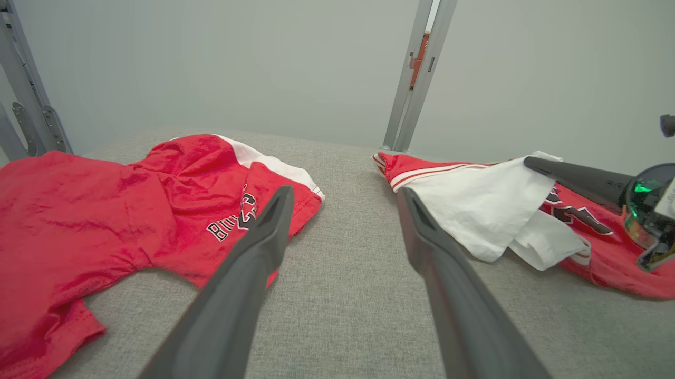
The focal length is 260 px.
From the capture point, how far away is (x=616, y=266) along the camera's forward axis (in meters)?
0.267

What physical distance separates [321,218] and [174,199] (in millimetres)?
148

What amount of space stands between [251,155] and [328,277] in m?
0.185

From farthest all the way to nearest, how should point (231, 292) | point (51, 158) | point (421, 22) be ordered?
point (421, 22) > point (51, 158) > point (231, 292)

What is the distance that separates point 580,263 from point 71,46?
1.092 metres

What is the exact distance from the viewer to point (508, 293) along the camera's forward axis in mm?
229

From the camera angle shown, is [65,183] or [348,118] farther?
[348,118]

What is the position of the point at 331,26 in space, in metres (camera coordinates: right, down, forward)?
(-0.013, -0.373, 0.613)

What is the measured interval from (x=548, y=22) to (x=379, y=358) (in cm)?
81.3

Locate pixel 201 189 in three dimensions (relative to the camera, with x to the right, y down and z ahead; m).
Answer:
(-0.145, 0.008, 0.274)

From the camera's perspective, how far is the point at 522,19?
592mm

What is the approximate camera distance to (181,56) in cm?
64.7

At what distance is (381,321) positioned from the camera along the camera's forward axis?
0.640 feet

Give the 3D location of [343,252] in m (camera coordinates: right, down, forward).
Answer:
(0.006, 0.067, 0.242)

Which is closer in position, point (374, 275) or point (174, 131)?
point (374, 275)

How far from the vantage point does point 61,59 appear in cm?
64.1

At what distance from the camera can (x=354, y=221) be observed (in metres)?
0.277

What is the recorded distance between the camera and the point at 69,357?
0.456 ft

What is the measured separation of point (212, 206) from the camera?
0.828ft

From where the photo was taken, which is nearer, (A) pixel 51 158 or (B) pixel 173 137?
(A) pixel 51 158

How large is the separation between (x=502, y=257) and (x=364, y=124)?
1.818 ft

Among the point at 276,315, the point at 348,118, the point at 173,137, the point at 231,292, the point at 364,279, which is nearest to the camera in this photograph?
the point at 231,292

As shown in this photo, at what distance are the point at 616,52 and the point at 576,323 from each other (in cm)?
80.5
